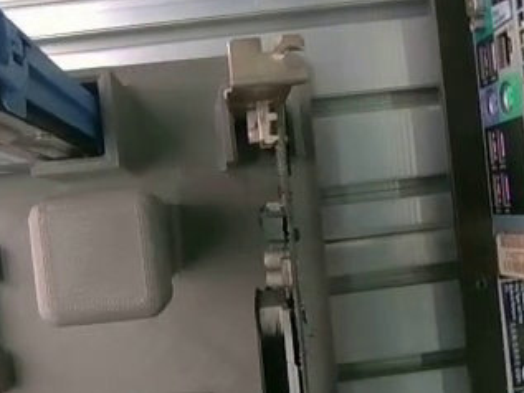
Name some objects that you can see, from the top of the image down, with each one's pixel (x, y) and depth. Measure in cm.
gray plastic block: [114, 99], 24.6 cm
gray plastic block: [227, 149], 24.7 cm
gray plastic block: [98, 256], 14.4 cm

